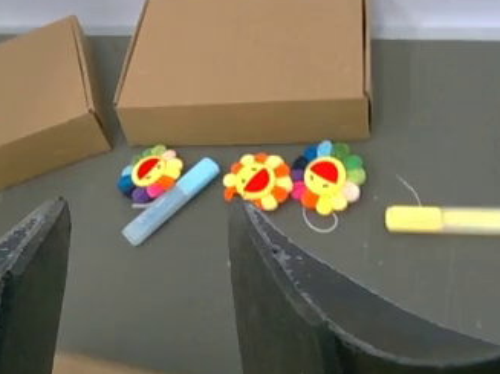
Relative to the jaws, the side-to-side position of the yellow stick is 0.259 m right.
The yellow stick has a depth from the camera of 0.508 m.
